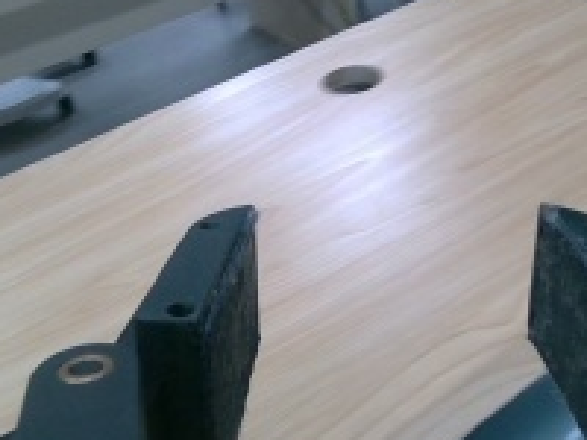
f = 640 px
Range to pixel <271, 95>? Around 52.1 centimeters.
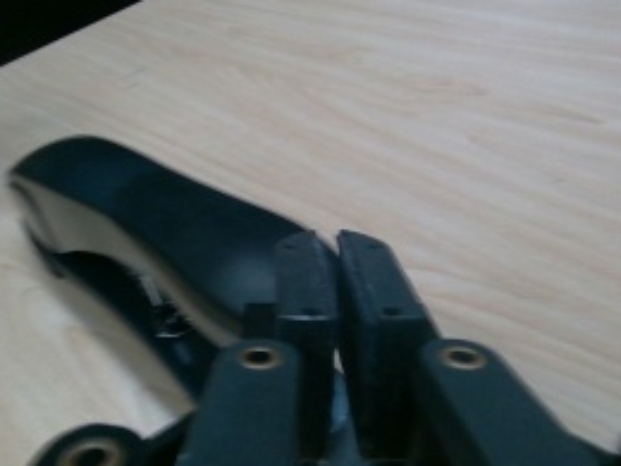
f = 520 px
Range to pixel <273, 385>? Around 6.2 centimeters.
